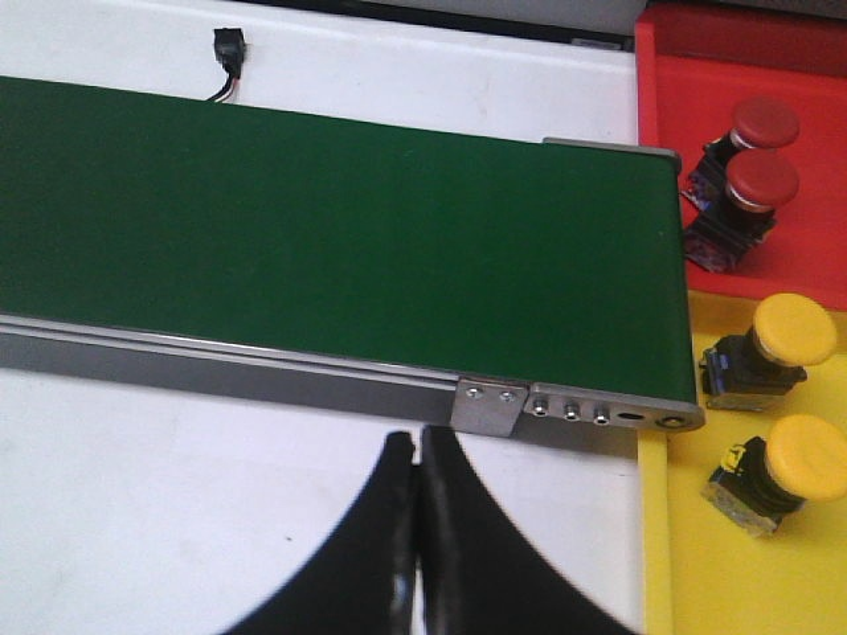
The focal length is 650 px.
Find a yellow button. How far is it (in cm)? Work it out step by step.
Location: (807, 449)
Endpoints: (806, 416), (806, 498)
Size in the image = 498 − 416 = 82 px
Actual size ≈ 3.6 cm
Depth = focal length × actual size / size in the image = 650 × 3.6 / 82 = 28.5 cm
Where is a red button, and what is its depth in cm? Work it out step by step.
Location: (765, 122)
Endpoints: (733, 122), (798, 122)
Size in the image = 798 − 733 = 65 px
Actual size ≈ 3.6 cm
Depth = focal length × actual size / size in the image = 650 × 3.6 / 65 = 36.0 cm
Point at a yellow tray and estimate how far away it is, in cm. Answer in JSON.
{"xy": [716, 581], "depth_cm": 32.5}
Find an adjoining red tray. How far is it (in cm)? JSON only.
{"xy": [707, 58], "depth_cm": 51.5}
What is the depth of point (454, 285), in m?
0.326
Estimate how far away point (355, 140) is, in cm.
37.0
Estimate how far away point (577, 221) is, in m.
0.349
